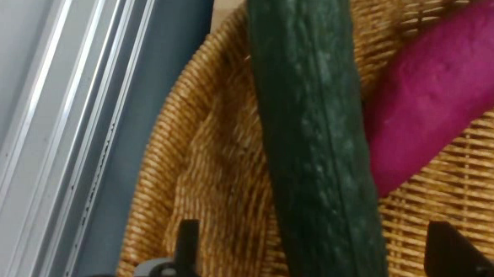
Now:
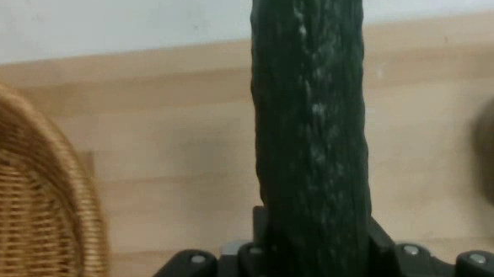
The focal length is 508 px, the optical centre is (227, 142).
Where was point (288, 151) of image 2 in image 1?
moved
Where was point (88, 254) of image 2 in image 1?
out of view
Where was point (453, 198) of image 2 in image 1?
out of view
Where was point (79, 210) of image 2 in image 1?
out of view
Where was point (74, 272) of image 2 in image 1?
out of view
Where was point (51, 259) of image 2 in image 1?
out of view
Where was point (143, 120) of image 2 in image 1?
out of view
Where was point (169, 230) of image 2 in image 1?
out of view
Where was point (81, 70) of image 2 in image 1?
out of view
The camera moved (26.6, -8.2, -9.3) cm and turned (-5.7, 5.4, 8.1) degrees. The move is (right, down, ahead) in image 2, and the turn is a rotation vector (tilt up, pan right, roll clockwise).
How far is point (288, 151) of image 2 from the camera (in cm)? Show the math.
Match in image 1: it moved, so can't triangulate
Depth by eye ≈ 13.4 cm
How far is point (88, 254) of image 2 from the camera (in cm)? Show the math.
Match in image 1: out of view, so can't triangulate
Depth by eye ≈ 29.2 cm
